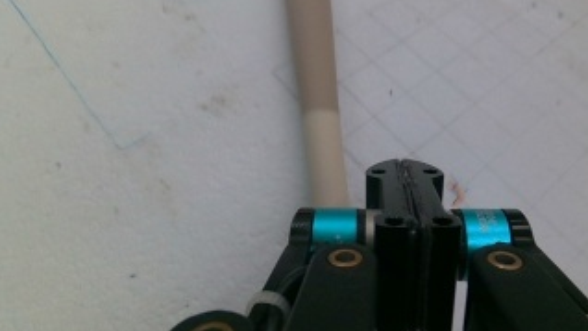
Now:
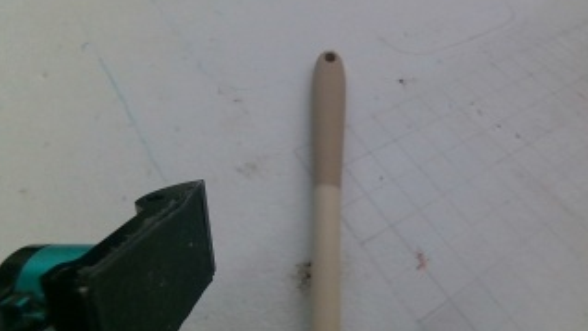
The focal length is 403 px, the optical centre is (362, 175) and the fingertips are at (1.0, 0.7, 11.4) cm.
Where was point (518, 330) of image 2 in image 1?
out of view
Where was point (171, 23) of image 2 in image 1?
out of view
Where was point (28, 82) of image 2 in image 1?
out of view
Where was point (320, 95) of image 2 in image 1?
out of view
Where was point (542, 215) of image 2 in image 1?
out of view
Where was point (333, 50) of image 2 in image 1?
out of view
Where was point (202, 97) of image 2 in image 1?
[142, 18]
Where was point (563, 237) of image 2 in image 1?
out of view
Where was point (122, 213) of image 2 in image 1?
[59, 184]
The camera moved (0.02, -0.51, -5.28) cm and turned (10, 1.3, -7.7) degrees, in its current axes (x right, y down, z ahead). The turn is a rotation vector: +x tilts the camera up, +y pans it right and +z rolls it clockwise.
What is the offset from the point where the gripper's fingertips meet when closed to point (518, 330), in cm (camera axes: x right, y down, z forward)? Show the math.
Same point in image 1: out of view, so can't triangulate
Depth ≈ 19.2 cm
Right of the camera = (x − centre x) × depth ÷ focal length = (518 − 362) × 19.2 ÷ 403 = 7.4 cm
Down from the camera = (y − centre y) × depth ÷ focal length = (330 − 175) × 19.2 ÷ 403 = 7.4 cm
Offset = (right, down, depth) − fingertips = (7.4, 7.4, 19.2) − (1.0, 0.7, 11.4) = (6.4, 6.7, 7.8) cm
Would the fingertips close on that exact spot? no
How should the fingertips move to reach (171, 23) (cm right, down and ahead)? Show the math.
Same point in image 1: out of view, so can't triangulate
Depth ≈ 29.4 cm
Right of the camera ≈ -14.1 cm
Down from the camera ≈ -11.2 cm
Offset = (right, down, depth) − fingertips = (-14.1, -11.2, 29.4) − (1.0, 0.7, 11.4) = (-15.1, -11.9, 18.0) cm
Would the fingertips close on that exact spot? no
